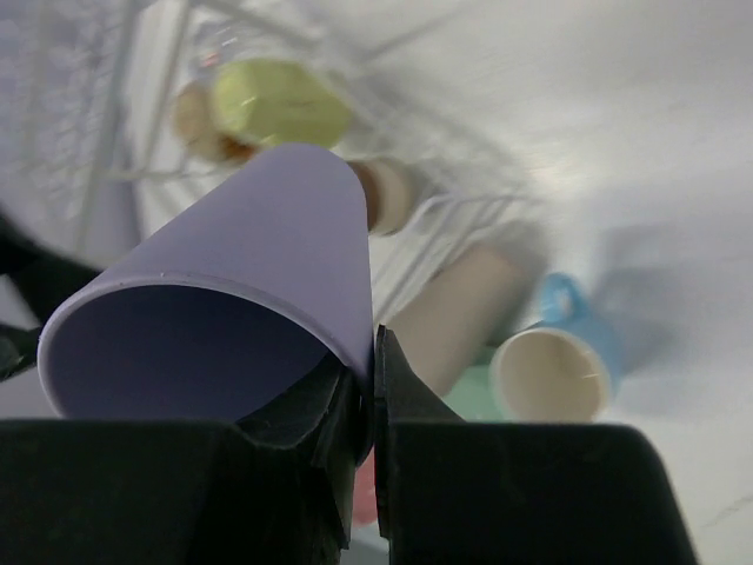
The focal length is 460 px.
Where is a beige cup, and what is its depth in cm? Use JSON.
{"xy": [442, 328], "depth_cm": 38.7}
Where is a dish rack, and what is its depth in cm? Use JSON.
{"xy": [132, 55], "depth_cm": 79.7}
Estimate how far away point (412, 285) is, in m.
0.511
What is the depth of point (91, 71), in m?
0.810
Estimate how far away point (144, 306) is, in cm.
14.1
